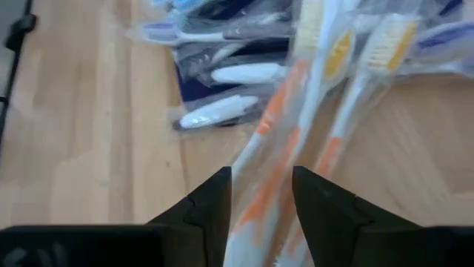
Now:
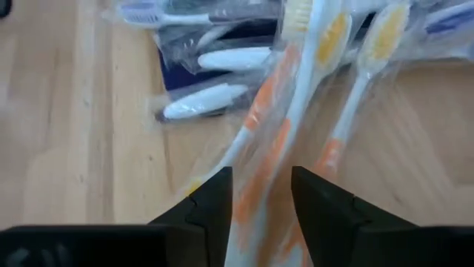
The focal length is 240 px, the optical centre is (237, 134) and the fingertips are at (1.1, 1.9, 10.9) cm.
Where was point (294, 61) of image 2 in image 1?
[304, 75]
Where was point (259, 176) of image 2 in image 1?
[271, 178]
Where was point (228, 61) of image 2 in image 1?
[241, 76]
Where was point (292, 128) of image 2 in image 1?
[303, 134]
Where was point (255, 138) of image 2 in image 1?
[268, 143]
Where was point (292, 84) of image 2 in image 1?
[302, 95]
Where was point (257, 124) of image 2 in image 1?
[269, 131]
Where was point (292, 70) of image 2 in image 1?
[301, 83]
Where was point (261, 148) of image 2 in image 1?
[273, 153]
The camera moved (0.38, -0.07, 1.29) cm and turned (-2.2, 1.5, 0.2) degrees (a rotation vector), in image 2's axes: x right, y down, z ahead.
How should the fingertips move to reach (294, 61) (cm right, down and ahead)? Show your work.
Match in image 1: (304, 75)
Lens distortion: small
Without the rotation = (304, 75) rotated by (2.2, -1.5, -0.2) degrees = (298, 65)
Shift in x = 298 − 294 = 4 px, too small to triangulate
Depth ≈ 12.1 cm
Right of the camera = (x − centre x) × depth ÷ focal length = (294 − 237) × 12.1 ÷ 240 = 2.9 cm
Down from the camera = (y − centre y) × depth ÷ focal length = (61 − 134) × 12.1 ÷ 240 = -3.7 cm
Offset = (right, down, depth) − fingertips = (2.9, -3.7, 12.1) − (1.1, 1.9, 10.9) = (1.8, -5.6, 1.2) cm
Between the fingers? no
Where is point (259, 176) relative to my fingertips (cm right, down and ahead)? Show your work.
Match in image 1: (271, 178)
Lens distortion: small
Without the rotation = (271, 178) rotated by (2.2, -1.5, -0.2) degrees = (265, 168)
Shift in y = 168 − 176 = -8 px, too small to triangulate
Depth ≈ 12.2 cm
Right of the camera = (x − centre x) × depth ÷ focal length = (259 − 237) × 12.2 ÷ 240 = 1.1 cm
Down from the camera = (y − centre y) × depth ÷ focal length = (176 − 134) × 12.2 ÷ 240 = 2.1 cm
Offset = (right, down, depth) − fingertips = (1.1, 2.1, 12.2) − (1.1, 1.9, 10.9) = (0.0, 0.2, 1.3) cm
Between the fingers? maybe
